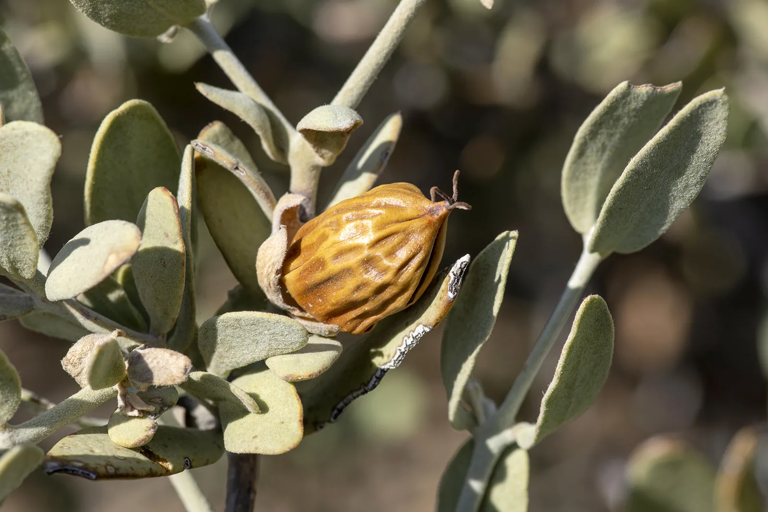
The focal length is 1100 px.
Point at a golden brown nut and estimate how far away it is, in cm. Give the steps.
Location: (368, 255)
Edge pixels: (296, 303), (456, 193)
Size in pixels = sqrt((456 - 296)^2 + (303 - 193)^2) = 194 px
True size: about 2.0 cm
Depth = focal length * true size / size in pixels = 1100 * 2.0 / 194 = 11.3 cm
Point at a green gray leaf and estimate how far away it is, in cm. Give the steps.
Location: (188, 233)
Edge pixels: (184, 350), (188, 144)
Size in pixels = sqrt((188 - 184)^2 + (350 - 144)^2) = 206 px
True size: about 2.3 cm
Depth = focal length * true size / size in pixels = 1100 * 2.3 / 206 = 12.3 cm
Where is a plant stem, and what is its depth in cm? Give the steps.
Location: (235, 68)
Edge pixels: (194, 20), (290, 133)
Size in pixels = sqrt((290 - 194)^2 + (133 - 20)^2) = 148 px
True size: about 1.7 cm
Depth = focal length * true size / size in pixels = 1100 * 1.7 / 148 = 12.6 cm
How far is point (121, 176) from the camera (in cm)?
13.0
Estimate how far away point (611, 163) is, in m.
0.135
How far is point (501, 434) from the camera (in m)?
0.134
